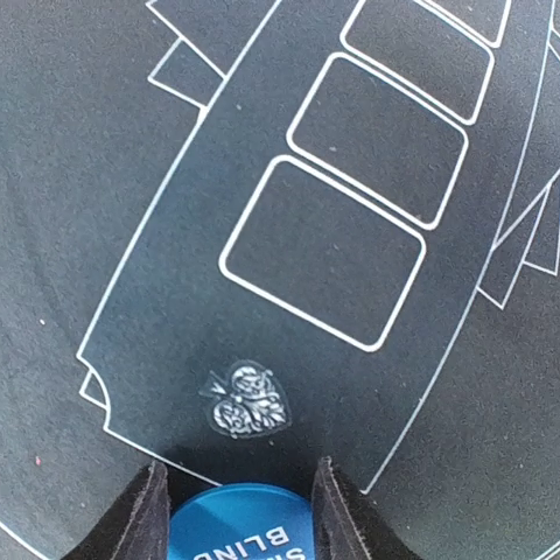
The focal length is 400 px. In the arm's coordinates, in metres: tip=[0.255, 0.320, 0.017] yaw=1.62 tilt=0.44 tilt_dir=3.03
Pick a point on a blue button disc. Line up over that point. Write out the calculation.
Blue button disc: pixel (239, 531)
Spot straight below the gripper: (241, 483)
Gap right in the picture ≈ -0.002 m
Gap up in the picture ≈ -0.011 m
Picture right, in the arm's axes = (cos(yaw), sin(yaw)) = (cos(1.62), sin(1.62)) = (-0.049, 0.999)
Picture up, in the arm's axes = (-sin(yaw), cos(yaw)) = (-0.999, -0.049)
Move = gap right × picture right + gap up × picture up = -0.002 × (-0.049, 0.999) + (-0.011) × (-0.999, -0.049) = (0.011, -0.001) m
New position = tip + move = (0.255, 0.320) + (0.011, -0.001) = (0.266, 0.319) m
Length of the move = √(0.011² + (-0.001)²) = 0.011 m
Already lined up (within 0.02 m)? 0.011 < 0.02, so yes
